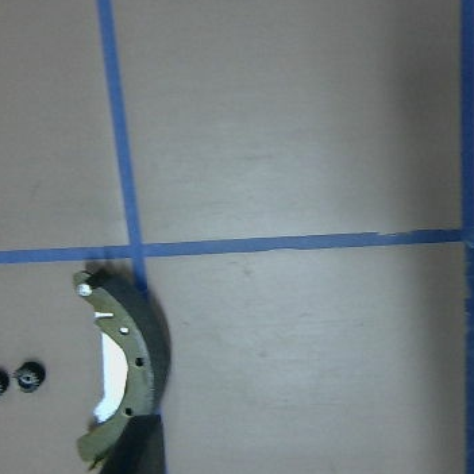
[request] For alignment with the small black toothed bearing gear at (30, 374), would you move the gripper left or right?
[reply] left
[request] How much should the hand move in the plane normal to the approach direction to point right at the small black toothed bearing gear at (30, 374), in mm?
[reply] 222mm left, then 111mm down
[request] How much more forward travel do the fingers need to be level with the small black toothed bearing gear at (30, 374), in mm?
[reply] about 305mm
